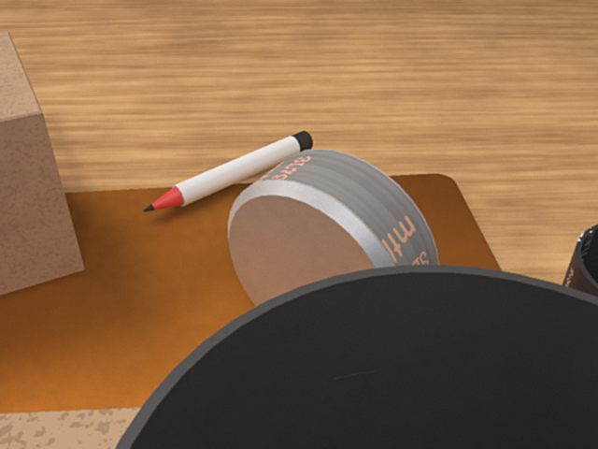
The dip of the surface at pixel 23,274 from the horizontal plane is 90 degrees.
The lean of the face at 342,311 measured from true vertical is 0 degrees.
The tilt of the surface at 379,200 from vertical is 64 degrees.
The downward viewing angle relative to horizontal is 39 degrees.
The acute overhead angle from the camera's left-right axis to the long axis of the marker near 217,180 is 40 degrees.
